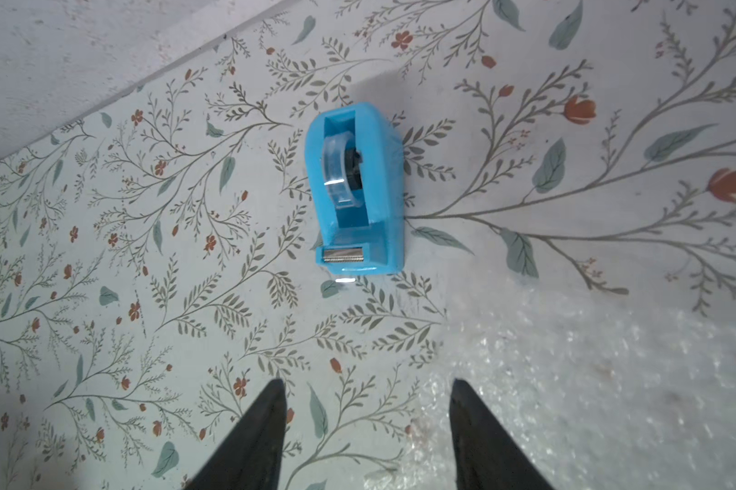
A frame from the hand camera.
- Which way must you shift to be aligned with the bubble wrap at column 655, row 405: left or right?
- Right.
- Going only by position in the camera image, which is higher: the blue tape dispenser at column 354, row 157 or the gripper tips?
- The blue tape dispenser at column 354, row 157.
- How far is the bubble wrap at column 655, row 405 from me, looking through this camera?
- Approximately 5.8 inches.
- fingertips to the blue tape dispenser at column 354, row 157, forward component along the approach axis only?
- Approximately 4.6 inches.
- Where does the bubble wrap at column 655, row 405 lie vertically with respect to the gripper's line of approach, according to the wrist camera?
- Down 2.0 inches.
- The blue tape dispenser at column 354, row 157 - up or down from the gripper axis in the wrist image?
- Up.
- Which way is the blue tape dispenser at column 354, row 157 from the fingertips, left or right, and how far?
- Left 0.4 inches.
